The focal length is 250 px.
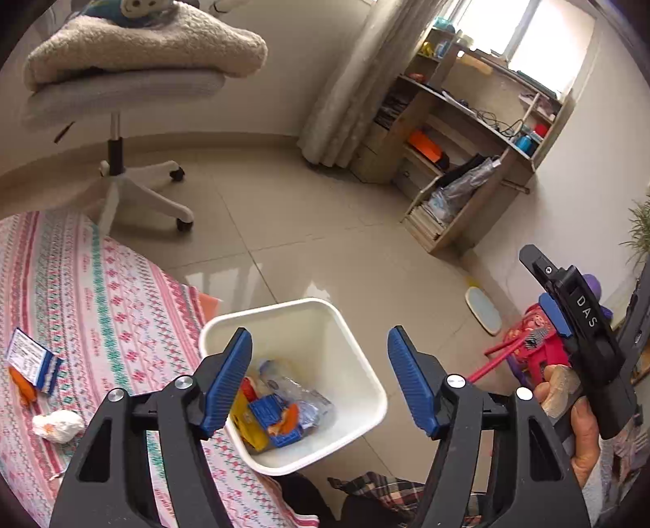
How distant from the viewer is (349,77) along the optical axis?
0.972 metres

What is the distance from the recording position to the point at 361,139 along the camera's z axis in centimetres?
135.8

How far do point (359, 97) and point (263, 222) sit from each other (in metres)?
0.816

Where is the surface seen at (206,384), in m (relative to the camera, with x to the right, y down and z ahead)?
(-0.041, 0.041, 0.073)

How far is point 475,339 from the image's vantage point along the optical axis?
94.6cm

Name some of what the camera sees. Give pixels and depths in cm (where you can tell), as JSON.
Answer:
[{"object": "orange scrap", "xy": [22, 387]}, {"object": "clear plastic bottle", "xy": [303, 397]}, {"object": "crumpled tissue", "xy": [57, 424]}, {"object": "white bin", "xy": [358, 354], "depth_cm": 37.2}, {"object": "small blue-and-white box", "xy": [32, 360]}, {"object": "orange peel", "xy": [289, 416], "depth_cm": 42.0}]

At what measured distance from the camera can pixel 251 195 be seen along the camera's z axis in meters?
0.985

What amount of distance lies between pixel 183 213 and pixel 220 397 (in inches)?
29.14

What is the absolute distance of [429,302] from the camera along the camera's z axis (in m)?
0.985

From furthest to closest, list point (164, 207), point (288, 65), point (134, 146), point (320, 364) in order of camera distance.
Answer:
1. point (288, 65)
2. point (134, 146)
3. point (164, 207)
4. point (320, 364)

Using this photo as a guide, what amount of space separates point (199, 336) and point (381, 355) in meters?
0.574

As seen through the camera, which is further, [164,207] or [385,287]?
[385,287]

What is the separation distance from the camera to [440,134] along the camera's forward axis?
1.306 metres

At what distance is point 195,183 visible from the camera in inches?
35.47

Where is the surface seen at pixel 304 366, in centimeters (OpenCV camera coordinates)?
(-4.2, 21.5, 49.8)

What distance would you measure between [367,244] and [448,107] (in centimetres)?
105.3

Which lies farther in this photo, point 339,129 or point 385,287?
point 339,129

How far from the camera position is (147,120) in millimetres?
813
